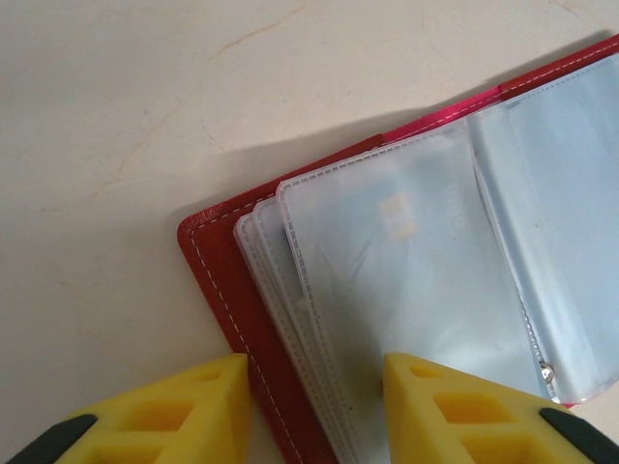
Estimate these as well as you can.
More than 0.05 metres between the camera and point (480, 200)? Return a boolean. True
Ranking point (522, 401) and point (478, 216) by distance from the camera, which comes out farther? Point (478, 216), by depth.
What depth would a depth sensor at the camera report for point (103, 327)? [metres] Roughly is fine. That's 0.09 metres.
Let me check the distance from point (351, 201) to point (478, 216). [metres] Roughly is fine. approx 0.04 metres
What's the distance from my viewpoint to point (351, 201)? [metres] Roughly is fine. It's about 0.09 metres away.
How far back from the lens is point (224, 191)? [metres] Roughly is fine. That's 0.09 metres.
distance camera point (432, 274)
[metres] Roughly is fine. 0.10 metres, roughly.
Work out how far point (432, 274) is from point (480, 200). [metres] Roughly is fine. The distance is about 0.03 metres.
